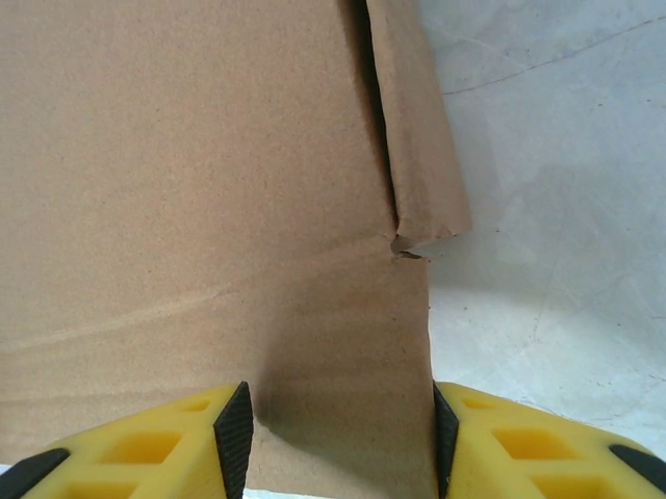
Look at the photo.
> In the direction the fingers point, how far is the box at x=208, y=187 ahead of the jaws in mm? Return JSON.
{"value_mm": 44}
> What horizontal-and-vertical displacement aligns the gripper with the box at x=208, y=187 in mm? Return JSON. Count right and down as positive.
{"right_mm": -36, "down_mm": -37}
